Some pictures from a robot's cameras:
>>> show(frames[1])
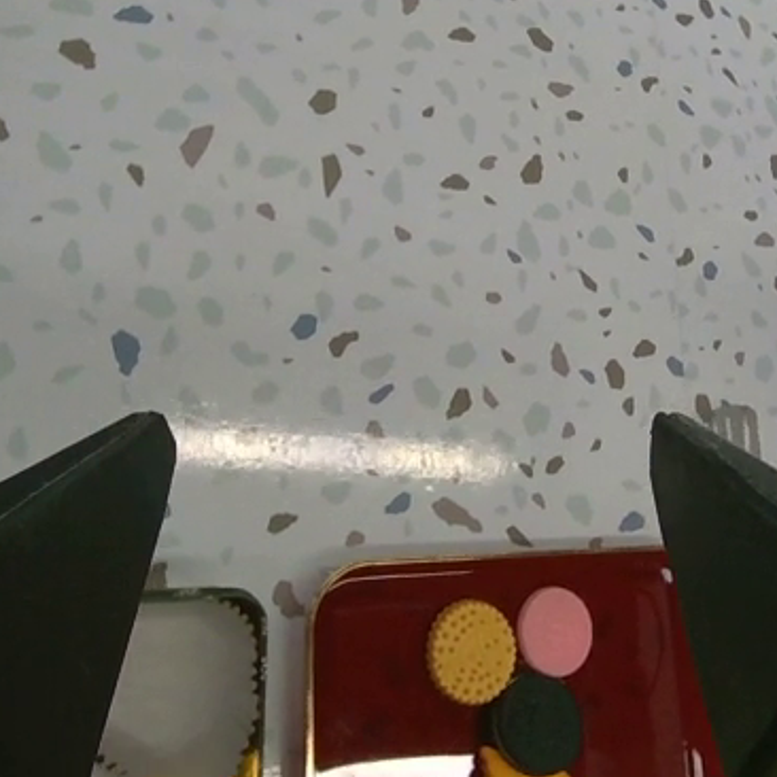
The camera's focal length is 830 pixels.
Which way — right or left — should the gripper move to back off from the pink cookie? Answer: Left
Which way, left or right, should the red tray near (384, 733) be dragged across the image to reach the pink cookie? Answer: Right
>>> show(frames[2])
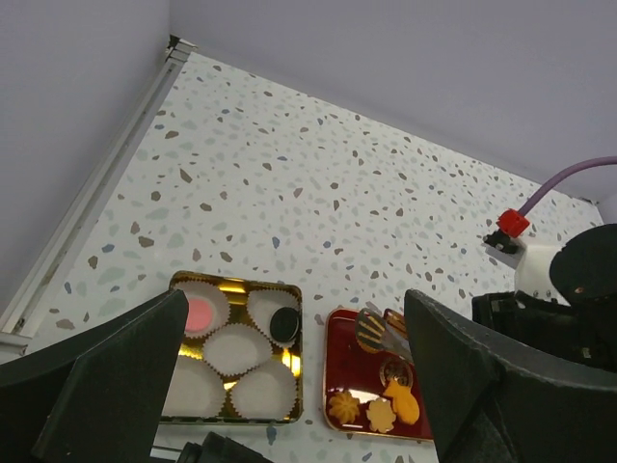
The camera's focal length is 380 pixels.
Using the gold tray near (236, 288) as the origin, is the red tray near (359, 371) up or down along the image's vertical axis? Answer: Down
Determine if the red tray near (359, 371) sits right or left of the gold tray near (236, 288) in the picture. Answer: Right
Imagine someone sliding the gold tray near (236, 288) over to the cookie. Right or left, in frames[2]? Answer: Right
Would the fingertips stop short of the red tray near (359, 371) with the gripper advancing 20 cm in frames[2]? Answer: No
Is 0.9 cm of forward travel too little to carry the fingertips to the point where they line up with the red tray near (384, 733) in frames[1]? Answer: Yes
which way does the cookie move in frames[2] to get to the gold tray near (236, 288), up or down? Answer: Up
